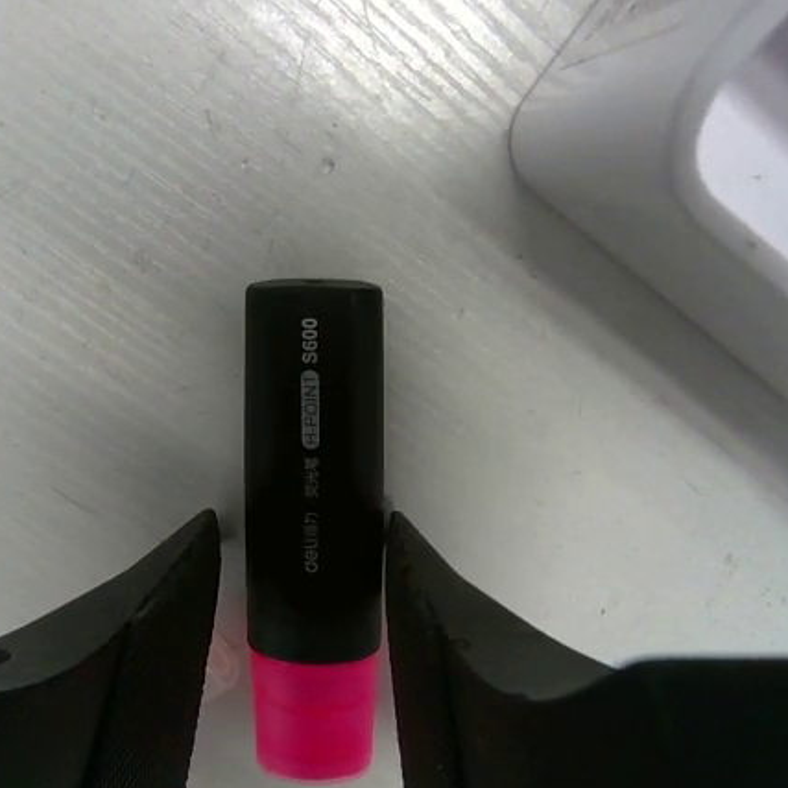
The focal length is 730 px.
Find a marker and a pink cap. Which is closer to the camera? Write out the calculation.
Marker: pixel (312, 329), depth ~ 12.1 cm
Pink cap: pixel (316, 707), depth ~ 14.3 cm
Comparison: 12.1 < 14.3
Closer: marker
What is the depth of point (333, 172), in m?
0.125
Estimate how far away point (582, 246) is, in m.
0.129
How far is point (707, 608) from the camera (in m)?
0.157
